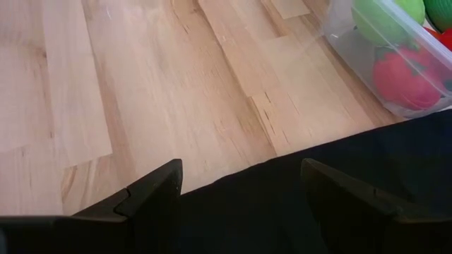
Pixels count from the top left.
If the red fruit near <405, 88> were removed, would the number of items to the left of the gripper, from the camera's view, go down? no
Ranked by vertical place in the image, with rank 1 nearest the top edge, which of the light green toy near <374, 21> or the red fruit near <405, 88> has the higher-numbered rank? the red fruit
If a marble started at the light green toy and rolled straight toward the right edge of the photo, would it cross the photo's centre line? no
